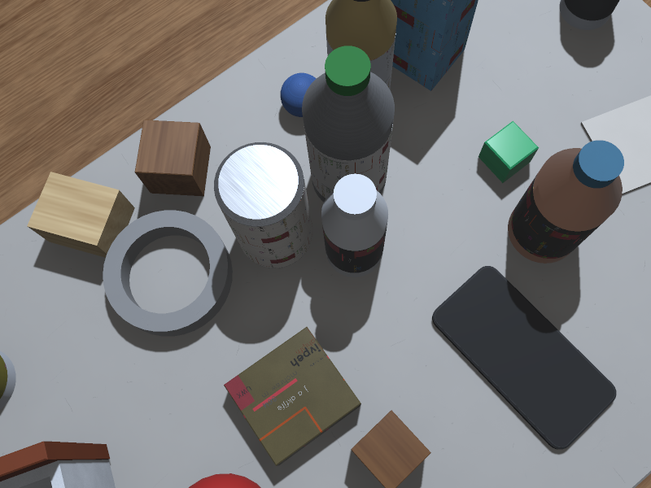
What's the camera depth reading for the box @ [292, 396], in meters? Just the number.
0.541
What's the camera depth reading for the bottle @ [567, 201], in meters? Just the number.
0.487
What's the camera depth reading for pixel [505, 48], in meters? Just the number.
0.658
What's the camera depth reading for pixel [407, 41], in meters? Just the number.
0.603
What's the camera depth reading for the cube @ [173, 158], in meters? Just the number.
0.582
